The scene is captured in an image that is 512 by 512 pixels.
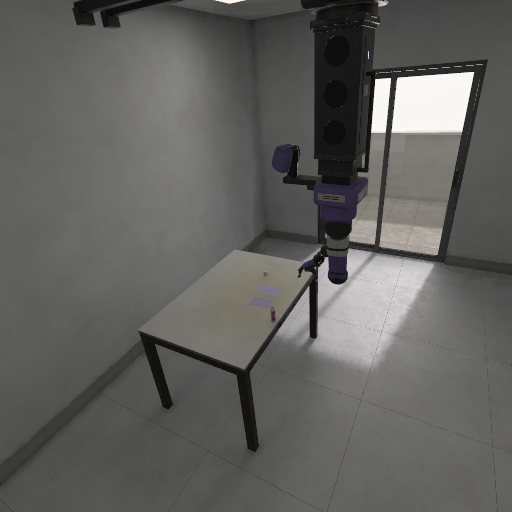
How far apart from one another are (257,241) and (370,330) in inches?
86.26

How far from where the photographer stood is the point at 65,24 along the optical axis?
2013 mm

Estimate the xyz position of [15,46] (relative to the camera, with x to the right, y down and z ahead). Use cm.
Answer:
(-130.5, -113.7, 180.3)

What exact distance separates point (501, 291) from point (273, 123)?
315.1 cm

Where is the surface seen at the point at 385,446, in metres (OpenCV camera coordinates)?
(0.822, 1.210, 2.110)

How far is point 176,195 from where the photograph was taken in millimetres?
3122

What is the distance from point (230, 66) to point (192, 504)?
3.83 m

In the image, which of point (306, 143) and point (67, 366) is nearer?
point (67, 366)

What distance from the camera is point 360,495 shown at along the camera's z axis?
6.166ft

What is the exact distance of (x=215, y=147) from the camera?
3547 millimetres

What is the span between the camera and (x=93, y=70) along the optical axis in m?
2.21

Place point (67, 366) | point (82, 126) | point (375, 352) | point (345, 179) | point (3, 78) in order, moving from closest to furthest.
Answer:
point (345, 179) < point (3, 78) < point (82, 126) < point (67, 366) < point (375, 352)

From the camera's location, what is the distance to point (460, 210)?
3.60m

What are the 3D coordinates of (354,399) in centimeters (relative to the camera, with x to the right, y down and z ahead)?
(72.0, 104.8, 242.8)

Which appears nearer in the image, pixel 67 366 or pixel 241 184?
pixel 67 366

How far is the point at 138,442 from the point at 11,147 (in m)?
2.01

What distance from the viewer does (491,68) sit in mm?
2969

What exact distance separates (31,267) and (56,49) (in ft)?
4.34

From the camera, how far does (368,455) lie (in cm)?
207.0

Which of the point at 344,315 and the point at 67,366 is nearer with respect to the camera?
the point at 67,366

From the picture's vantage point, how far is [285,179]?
136.5 cm

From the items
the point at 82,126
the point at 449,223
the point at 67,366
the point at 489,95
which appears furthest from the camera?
the point at 449,223

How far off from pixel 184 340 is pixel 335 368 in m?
1.33
